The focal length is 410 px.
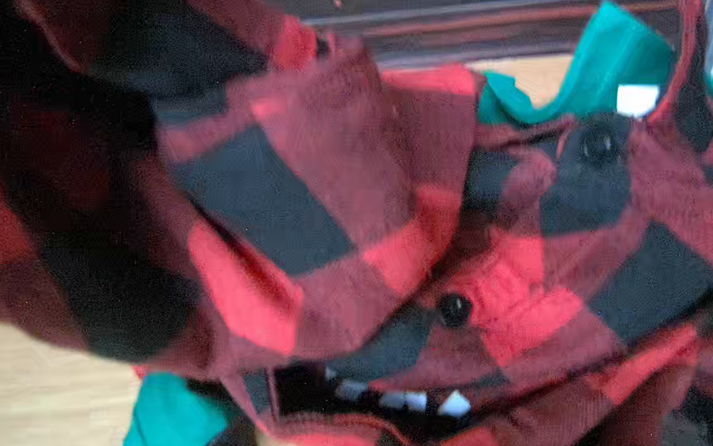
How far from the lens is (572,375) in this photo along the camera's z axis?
118 millimetres

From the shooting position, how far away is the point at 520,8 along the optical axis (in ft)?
1.260

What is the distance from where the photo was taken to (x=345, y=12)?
42.3 centimetres

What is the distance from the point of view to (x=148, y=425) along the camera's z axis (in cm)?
18.7

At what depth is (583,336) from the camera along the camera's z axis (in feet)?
0.372

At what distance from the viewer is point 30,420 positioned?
239 millimetres

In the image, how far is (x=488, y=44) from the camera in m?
0.416

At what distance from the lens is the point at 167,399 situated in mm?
189
